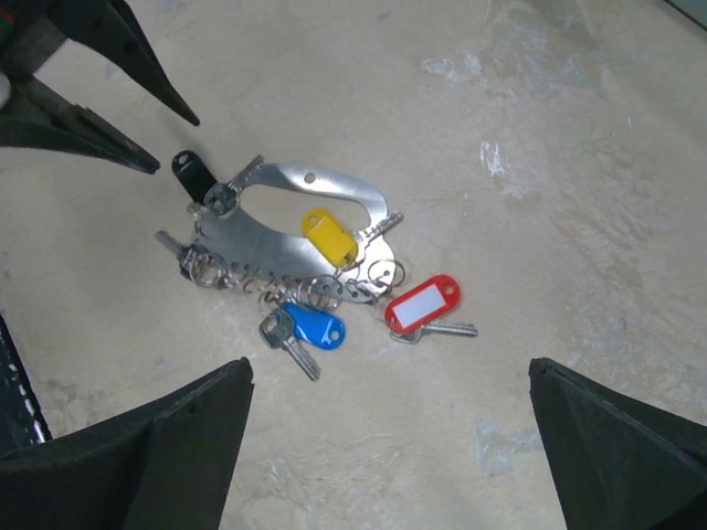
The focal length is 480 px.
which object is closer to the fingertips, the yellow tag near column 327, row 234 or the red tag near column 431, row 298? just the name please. the red tag
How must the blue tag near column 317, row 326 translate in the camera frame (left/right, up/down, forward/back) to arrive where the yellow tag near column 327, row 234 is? right 0.5 cm, up 5.8 cm and forward 1.2 cm
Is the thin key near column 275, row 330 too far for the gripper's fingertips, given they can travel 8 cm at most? yep
